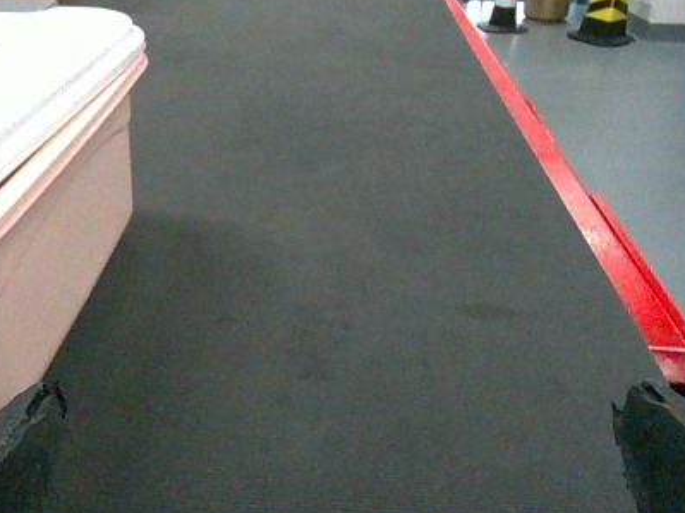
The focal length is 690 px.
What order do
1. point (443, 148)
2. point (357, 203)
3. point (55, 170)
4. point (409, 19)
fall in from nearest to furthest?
point (55, 170) → point (357, 203) → point (443, 148) → point (409, 19)

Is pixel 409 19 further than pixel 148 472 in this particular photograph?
Yes

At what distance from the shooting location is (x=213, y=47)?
104.9 cm

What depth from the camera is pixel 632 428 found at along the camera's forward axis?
0.331 ft

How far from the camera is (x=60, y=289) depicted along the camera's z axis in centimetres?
40.1

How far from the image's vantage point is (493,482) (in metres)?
0.373

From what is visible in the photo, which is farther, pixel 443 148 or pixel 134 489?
pixel 443 148

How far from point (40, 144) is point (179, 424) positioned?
0.174 metres

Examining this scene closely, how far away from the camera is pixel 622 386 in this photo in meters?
0.444

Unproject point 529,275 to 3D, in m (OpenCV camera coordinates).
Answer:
(0.142, 0.014, 0.546)

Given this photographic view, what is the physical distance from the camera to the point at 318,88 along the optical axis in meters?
0.905

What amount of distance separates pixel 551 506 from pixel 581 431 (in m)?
0.060

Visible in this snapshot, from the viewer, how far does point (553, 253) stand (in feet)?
1.895

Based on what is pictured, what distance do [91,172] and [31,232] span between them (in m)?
0.096

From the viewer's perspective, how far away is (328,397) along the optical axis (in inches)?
16.36

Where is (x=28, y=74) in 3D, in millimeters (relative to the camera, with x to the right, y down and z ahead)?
(-182, -106, 377)

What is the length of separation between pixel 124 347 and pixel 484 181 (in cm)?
40.1

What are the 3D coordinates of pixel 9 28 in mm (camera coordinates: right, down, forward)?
(-233, -161, 454)

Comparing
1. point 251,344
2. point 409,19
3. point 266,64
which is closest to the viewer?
point 251,344

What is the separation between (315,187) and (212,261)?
0.522 ft

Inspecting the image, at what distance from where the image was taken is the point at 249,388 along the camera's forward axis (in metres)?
0.416

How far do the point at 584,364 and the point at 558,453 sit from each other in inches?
3.31

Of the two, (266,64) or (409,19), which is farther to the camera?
(409,19)
